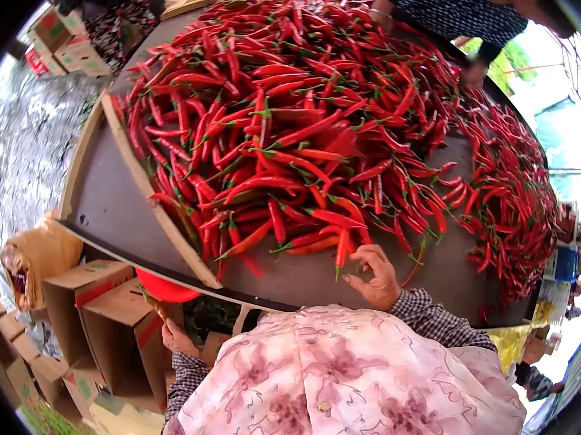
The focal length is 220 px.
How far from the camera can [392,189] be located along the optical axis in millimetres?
503

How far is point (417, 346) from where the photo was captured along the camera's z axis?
0.193m

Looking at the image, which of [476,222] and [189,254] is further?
[476,222]

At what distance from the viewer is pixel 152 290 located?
79.1 centimetres

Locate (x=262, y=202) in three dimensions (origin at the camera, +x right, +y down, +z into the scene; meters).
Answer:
(-0.056, -0.030, 0.447)

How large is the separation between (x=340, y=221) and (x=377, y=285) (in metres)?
0.157

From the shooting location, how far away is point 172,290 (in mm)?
843

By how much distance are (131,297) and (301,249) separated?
787 mm

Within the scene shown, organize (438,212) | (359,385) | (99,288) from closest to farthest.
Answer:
(359,385), (438,212), (99,288)

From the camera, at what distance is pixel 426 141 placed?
0.534 m

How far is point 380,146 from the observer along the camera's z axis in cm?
49.5

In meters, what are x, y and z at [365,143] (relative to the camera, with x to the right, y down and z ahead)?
(0.176, -0.177, 0.490)

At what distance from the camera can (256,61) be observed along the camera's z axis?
41.8cm

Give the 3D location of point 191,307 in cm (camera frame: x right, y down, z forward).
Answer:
(-53.4, 47.3, 103.9)

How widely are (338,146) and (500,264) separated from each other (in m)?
0.768

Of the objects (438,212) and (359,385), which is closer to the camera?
(359,385)

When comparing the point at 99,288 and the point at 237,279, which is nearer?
the point at 237,279

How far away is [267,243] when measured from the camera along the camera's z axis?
0.455m

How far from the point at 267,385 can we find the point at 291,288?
307 millimetres

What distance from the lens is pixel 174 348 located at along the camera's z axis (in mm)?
378

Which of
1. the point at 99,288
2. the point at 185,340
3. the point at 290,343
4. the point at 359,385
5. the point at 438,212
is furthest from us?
the point at 99,288

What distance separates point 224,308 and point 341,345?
3.322ft

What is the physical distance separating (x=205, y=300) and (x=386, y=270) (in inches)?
38.63
